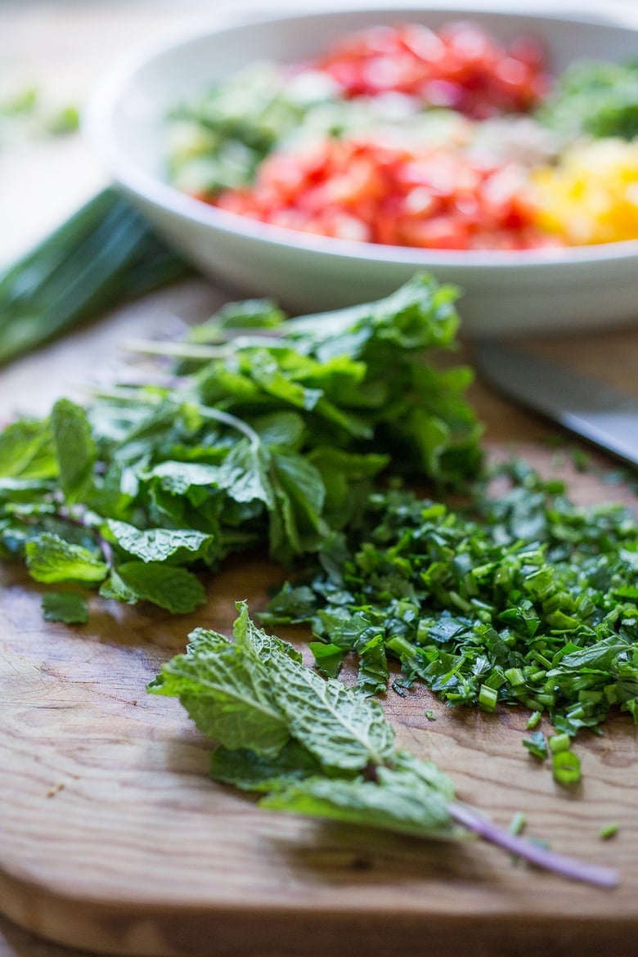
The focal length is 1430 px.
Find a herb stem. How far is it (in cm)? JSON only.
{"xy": [532, 849], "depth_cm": 25.0}
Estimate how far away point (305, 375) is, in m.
0.324
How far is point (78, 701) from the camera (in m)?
0.282
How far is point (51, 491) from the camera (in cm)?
32.6
